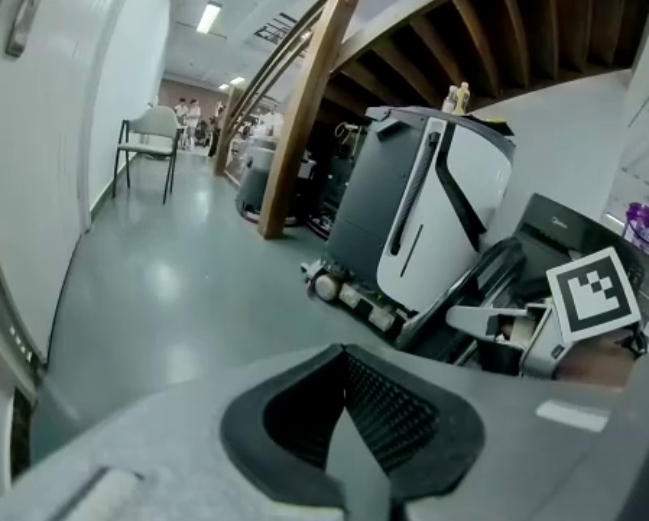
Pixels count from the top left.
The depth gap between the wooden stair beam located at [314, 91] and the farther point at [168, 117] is 0.31 metres.
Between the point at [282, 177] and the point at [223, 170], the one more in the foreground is the point at [282, 177].
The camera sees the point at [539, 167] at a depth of 1.13 metres.
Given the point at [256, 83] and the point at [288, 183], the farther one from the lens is the point at [256, 83].
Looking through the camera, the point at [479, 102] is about 1.39 metres away.
